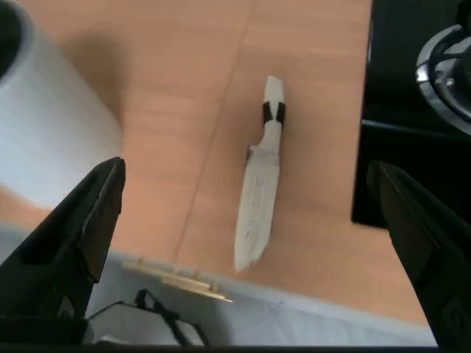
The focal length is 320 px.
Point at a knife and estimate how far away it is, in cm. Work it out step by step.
Location: (262, 186)
Edge pixels: (245, 172), (279, 178)
Apparent size = √((279 − 245)² + (178 − 172)²) = 35 px
True size ≈ 4.3 cm
Depth = focal length × true size ÷ apparent size = 320 × 4.3 ÷ 35 = 39.3 cm
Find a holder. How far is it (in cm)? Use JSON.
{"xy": [1, 108], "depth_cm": 27.5}
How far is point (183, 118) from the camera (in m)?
0.472
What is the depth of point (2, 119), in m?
0.280
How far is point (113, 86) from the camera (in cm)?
50.9
